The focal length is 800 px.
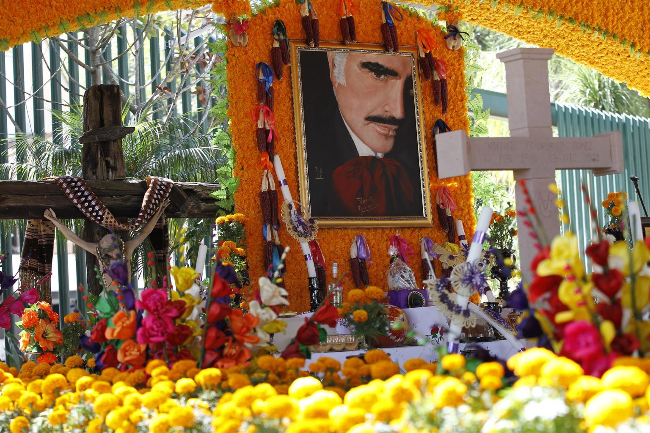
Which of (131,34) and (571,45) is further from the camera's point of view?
(131,34)

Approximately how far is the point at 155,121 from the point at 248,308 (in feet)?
19.7

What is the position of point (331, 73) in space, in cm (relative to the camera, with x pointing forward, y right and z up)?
(647, 5, 115)

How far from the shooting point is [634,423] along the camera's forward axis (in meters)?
1.59

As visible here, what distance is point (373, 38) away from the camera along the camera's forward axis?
669cm

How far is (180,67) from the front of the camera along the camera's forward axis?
460 inches

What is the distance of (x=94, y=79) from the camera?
10.6m

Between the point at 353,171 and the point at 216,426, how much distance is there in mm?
4484

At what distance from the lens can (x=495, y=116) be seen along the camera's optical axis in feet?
38.4

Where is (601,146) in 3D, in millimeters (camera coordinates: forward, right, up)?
(3703, 1271, 324)

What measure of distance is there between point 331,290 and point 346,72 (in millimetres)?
2057

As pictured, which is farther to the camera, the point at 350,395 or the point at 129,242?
the point at 129,242

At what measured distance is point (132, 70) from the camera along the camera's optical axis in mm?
21672

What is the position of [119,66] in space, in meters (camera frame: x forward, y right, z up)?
(12.22, -3.12, 2.28)

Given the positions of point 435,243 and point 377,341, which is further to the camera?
point 435,243

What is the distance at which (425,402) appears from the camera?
1868 mm

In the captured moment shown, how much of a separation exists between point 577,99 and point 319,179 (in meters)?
15.5

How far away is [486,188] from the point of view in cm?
728

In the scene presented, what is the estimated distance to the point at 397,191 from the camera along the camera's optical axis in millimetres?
6602

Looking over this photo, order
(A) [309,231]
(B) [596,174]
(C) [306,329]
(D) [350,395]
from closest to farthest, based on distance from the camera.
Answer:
(D) [350,395], (C) [306,329], (B) [596,174], (A) [309,231]

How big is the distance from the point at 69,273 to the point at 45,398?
52.3 feet

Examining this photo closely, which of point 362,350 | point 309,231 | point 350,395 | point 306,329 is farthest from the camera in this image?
point 309,231

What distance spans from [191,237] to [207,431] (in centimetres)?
648
